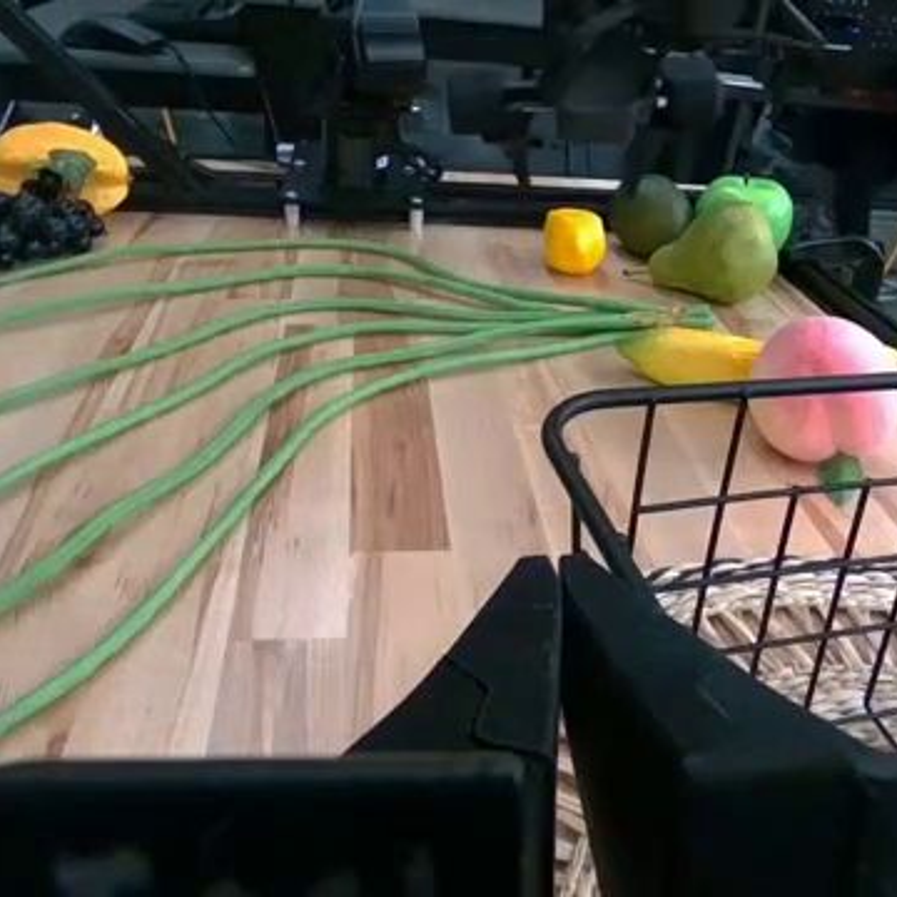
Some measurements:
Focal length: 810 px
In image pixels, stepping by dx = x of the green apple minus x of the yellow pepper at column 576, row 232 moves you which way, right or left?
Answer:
Right.
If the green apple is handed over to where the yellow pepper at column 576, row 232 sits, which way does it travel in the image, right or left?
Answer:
Left.
